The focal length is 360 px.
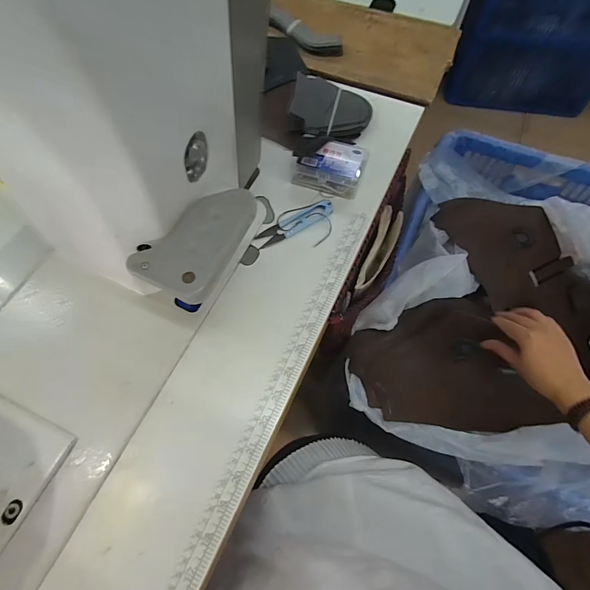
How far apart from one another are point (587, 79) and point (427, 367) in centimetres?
155.9

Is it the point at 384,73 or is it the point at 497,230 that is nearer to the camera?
the point at 384,73

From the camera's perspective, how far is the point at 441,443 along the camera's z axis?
0.481 meters

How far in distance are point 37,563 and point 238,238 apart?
1.007 ft

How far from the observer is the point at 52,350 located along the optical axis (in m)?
0.350

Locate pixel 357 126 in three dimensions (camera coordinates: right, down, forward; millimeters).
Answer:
(83, -222, 474)

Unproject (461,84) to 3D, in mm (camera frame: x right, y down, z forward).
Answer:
(616, -777, 1328)

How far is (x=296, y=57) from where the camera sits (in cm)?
53.0

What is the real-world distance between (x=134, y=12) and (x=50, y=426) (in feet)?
2.525

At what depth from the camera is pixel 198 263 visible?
0.296 m

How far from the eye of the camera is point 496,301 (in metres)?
0.556

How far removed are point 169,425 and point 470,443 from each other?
1.266 feet

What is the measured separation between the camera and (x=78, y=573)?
0.946 ft

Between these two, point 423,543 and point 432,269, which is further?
point 432,269

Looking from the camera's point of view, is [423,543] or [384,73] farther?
[384,73]

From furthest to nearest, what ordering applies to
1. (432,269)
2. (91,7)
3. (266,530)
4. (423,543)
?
(91,7), (432,269), (266,530), (423,543)

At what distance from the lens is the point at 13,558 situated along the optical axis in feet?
0.930

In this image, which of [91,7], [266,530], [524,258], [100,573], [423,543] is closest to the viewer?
[100,573]

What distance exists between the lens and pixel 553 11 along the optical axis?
3.823 ft

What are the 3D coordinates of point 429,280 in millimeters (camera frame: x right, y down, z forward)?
(187, -20, 499)

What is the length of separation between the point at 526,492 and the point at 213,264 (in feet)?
1.581

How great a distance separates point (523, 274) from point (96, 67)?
876mm

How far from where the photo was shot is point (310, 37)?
20.90 inches
